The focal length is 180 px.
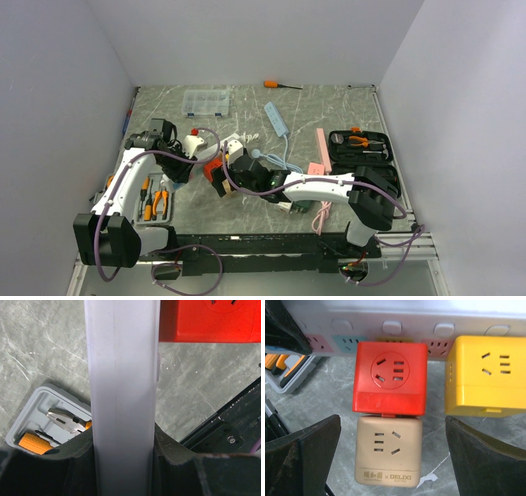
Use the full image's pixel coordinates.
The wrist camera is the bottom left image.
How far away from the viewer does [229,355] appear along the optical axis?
0.803ft

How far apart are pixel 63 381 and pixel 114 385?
19.7 centimetres

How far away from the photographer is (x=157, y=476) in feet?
0.258

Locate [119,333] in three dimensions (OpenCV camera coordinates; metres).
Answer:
(-0.004, -0.025, 0.069)

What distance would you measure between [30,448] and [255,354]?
1.180 feet

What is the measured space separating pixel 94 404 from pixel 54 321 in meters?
0.183

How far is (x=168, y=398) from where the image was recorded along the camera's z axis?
271 millimetres

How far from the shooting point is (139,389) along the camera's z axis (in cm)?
7.5

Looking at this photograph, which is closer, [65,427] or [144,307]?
[144,307]

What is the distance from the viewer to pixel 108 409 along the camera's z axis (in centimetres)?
7.8

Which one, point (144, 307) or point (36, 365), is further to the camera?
point (36, 365)

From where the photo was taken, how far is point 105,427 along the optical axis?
0.080 meters

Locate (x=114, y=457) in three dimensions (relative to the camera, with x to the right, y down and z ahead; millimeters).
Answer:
(-7, 29, 84)

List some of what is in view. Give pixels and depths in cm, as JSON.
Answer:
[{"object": "white power strip", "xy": [122, 381], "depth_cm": 7.4}, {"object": "desk", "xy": [4, 349], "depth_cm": 22.6}]

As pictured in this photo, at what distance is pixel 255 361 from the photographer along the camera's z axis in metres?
0.251

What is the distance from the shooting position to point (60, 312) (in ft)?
0.690

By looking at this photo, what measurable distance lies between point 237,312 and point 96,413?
0.288 feet

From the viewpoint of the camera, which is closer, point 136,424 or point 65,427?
point 136,424
